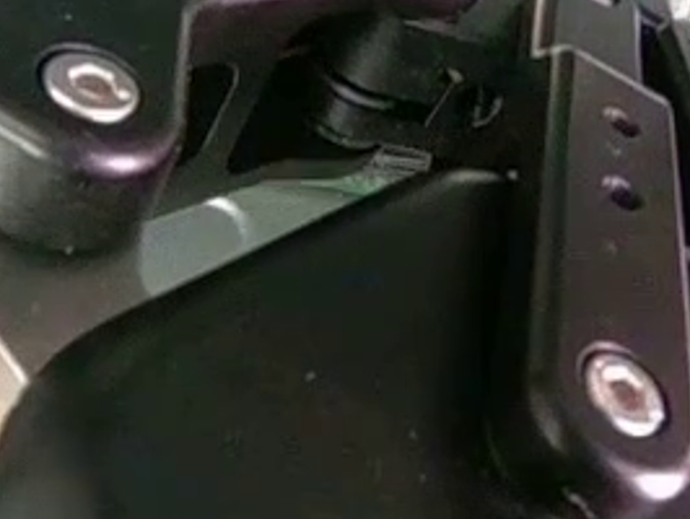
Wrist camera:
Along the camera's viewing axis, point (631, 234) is 8.9cm out.
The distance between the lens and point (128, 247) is 9.2cm.
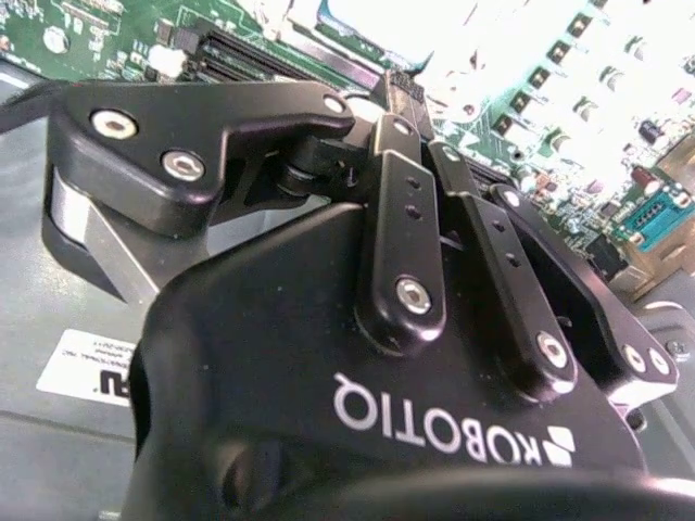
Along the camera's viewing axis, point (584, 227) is 19.7cm out.
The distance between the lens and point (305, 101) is 11.7cm.
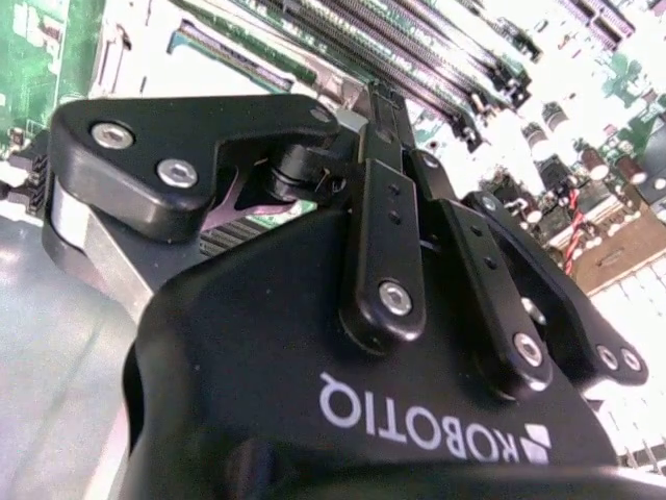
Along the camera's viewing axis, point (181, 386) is 5.7cm out.
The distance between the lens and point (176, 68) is 13.8cm.
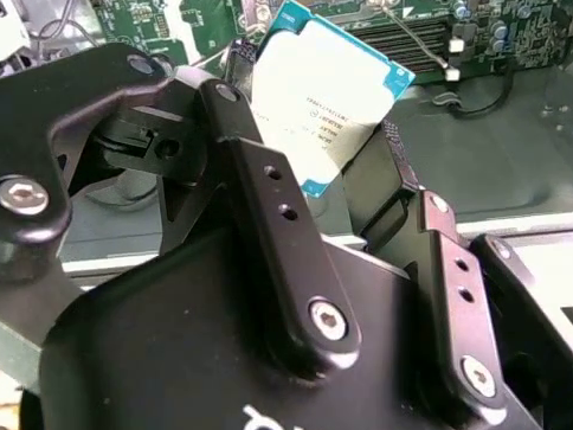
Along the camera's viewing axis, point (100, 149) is 11.0cm out.
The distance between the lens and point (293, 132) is 15.2cm.
